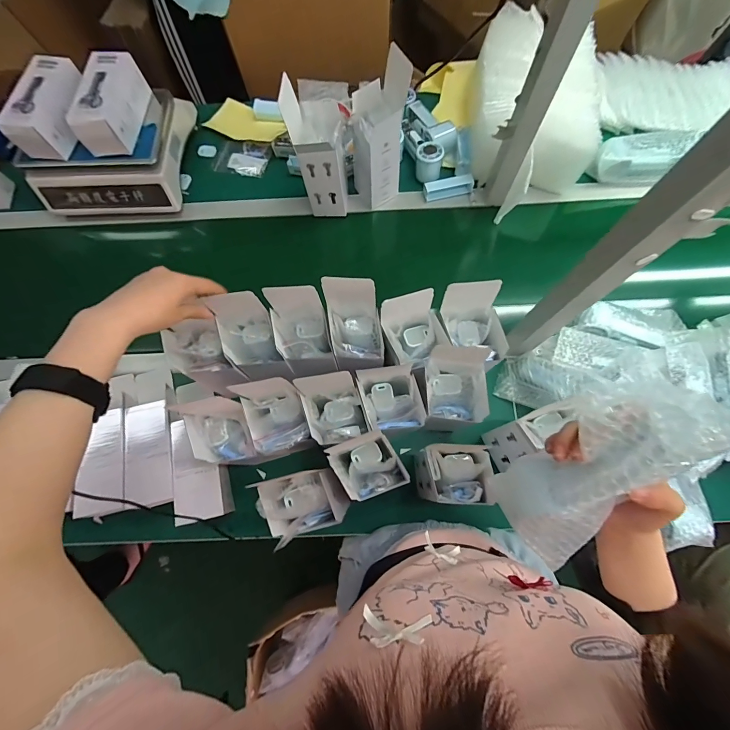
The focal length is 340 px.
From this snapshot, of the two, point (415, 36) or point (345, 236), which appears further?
point (415, 36)

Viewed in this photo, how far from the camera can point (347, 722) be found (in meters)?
0.140

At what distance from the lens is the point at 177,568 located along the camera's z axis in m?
1.268

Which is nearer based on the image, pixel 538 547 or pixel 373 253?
pixel 538 547

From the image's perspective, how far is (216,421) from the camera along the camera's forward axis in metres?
0.467

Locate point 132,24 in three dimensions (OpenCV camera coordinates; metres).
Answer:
(-0.627, -0.916, 0.945)

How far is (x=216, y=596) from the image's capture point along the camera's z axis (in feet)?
4.245

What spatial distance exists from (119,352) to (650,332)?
0.792 m

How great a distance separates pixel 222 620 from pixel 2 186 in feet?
4.808

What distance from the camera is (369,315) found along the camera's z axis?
0.492 metres

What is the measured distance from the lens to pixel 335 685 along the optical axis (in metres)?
0.149

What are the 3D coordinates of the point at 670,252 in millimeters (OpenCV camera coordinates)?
(1081, -399, 1223)

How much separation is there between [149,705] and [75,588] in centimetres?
10.1

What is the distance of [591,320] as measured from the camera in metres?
0.601

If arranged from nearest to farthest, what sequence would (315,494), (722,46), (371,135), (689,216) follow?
(689,216) < (315,494) < (371,135) < (722,46)

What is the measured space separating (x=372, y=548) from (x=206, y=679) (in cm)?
120.7

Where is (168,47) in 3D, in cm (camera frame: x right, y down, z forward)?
(-57.2, -92.3, 101.8)

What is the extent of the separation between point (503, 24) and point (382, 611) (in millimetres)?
992

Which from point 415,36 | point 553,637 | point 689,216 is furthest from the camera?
point 415,36

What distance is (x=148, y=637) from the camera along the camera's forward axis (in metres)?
1.178

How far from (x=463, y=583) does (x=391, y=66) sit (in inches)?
28.04

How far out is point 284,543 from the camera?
41.5 centimetres

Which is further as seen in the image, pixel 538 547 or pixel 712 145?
pixel 538 547
